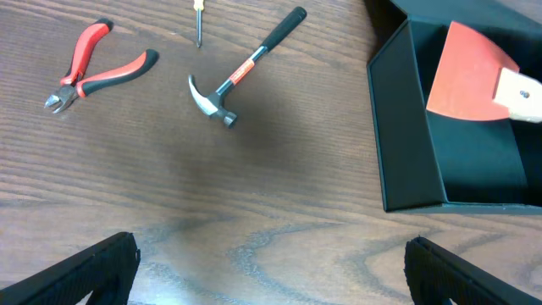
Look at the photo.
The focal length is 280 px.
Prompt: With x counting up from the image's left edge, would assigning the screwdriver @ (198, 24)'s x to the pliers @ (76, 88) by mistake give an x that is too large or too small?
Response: too large

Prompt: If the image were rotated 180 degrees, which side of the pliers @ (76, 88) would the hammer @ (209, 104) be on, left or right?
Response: left

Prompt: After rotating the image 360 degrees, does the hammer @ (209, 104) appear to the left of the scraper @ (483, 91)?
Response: yes

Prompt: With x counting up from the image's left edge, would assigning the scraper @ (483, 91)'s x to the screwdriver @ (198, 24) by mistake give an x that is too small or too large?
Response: too large

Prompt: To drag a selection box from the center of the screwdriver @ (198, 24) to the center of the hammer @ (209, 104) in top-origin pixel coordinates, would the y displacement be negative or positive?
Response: positive

